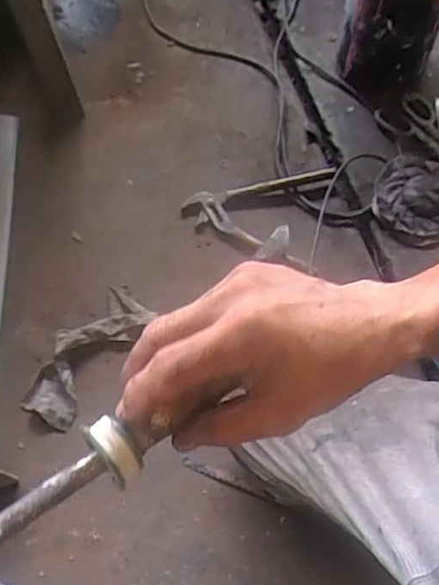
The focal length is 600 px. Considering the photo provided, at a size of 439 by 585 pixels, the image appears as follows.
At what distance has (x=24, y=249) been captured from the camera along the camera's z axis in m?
0.944

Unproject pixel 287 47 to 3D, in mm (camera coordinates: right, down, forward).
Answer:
(123, -428, 1140)

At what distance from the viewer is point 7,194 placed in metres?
1.036

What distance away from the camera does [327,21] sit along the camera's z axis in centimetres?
113.8

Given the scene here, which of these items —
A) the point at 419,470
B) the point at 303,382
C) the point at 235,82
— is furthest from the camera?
the point at 235,82

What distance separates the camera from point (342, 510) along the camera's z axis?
0.562 meters

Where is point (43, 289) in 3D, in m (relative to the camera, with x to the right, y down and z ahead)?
(-0.260, -0.001, 0.918)

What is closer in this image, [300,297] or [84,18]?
[300,297]

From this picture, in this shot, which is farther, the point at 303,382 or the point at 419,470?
the point at 419,470

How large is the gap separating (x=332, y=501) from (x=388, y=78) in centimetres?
72.0

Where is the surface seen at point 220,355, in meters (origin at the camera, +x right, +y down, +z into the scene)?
(0.000, 0.027, 0.259)

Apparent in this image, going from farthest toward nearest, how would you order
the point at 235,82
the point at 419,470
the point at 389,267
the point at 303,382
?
the point at 235,82 → the point at 389,267 → the point at 419,470 → the point at 303,382

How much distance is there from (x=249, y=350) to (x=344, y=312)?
54 millimetres

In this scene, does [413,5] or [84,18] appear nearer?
[413,5]

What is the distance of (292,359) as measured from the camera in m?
0.265

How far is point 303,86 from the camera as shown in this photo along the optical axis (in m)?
1.091

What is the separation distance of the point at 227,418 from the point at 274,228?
0.674m

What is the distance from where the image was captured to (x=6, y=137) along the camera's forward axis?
1.050m

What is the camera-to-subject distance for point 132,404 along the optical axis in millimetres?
273

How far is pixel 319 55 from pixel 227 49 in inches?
6.36

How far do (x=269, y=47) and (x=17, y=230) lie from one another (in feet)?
1.823

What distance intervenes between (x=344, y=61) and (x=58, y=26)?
0.514 metres

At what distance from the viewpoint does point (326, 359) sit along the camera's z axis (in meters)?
0.270
